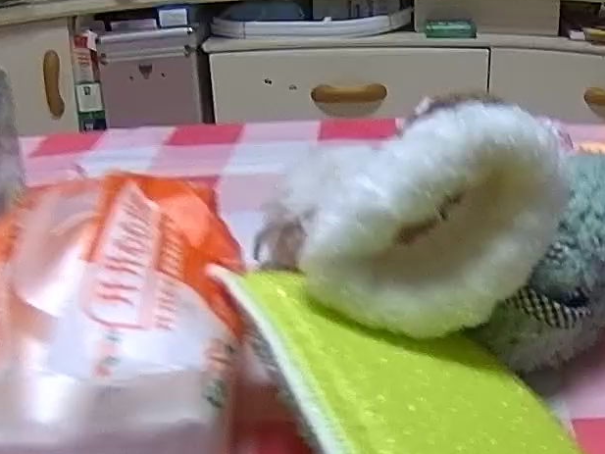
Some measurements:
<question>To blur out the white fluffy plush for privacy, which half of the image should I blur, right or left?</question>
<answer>right</answer>
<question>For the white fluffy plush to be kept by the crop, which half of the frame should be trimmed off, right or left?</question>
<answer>left</answer>
